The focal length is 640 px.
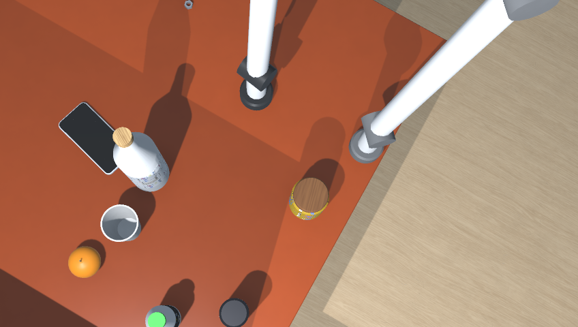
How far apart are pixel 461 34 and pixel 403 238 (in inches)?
54.57

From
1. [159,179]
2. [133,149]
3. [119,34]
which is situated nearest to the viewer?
[133,149]

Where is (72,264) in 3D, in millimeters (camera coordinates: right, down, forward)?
(-411, 192, 1216)

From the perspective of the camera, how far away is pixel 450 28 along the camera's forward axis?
2286 mm

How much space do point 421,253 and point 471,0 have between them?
36.90 inches

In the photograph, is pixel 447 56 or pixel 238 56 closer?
pixel 447 56

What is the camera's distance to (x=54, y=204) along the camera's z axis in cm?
129.0

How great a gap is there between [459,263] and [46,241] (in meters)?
1.35

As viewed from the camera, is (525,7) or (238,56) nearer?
(525,7)

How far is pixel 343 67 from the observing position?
1.39 metres

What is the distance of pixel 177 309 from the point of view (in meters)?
1.26

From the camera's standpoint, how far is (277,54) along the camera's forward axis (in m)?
1.39

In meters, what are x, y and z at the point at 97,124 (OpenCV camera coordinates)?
(-0.394, -0.081, 1.322)

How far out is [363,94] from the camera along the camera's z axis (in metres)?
1.38

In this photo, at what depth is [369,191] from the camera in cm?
214.2

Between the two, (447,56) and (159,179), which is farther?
(159,179)

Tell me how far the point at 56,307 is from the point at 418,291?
1.21 meters

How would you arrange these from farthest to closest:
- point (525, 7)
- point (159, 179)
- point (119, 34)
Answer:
point (119, 34), point (159, 179), point (525, 7)

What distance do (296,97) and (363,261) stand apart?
0.89 m

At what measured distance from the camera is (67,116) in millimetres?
1321

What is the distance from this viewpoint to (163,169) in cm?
124.1

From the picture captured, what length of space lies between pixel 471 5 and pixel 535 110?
43.8 cm

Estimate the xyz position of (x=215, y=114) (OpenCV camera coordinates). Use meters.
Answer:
(-0.156, -0.104, 1.350)
